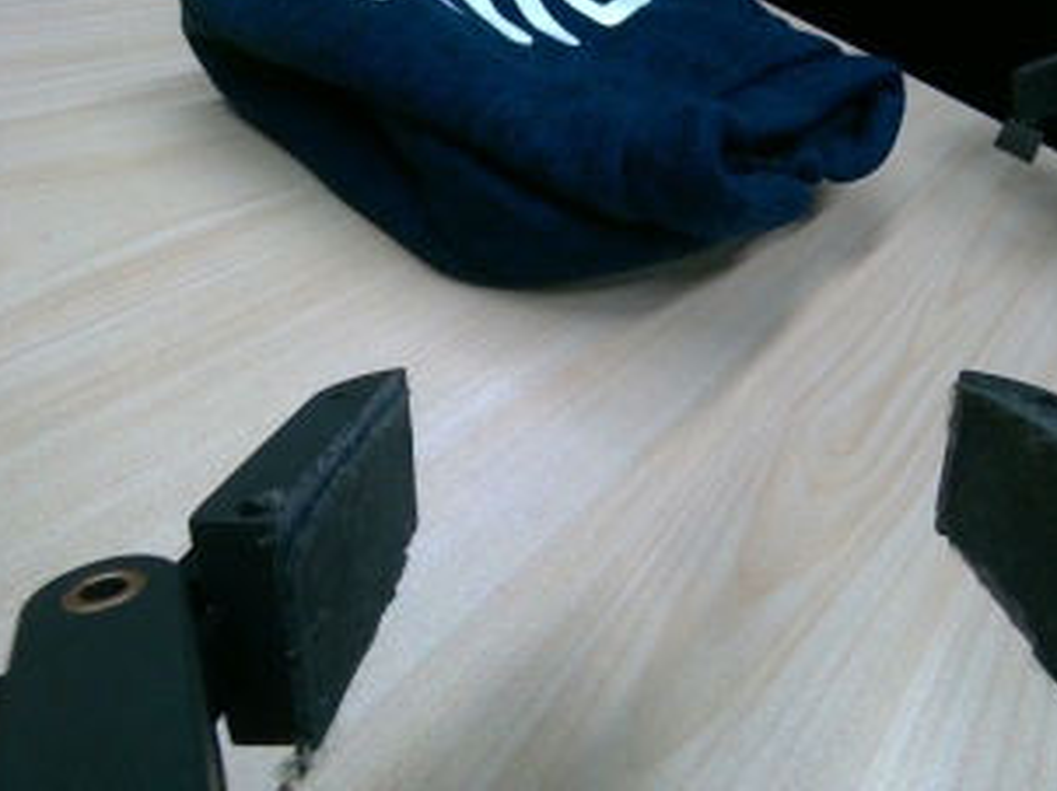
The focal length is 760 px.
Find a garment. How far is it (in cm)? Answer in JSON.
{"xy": [572, 110], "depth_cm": 19.2}
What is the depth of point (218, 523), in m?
0.063
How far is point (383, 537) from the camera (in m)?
0.084
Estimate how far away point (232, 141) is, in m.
0.217
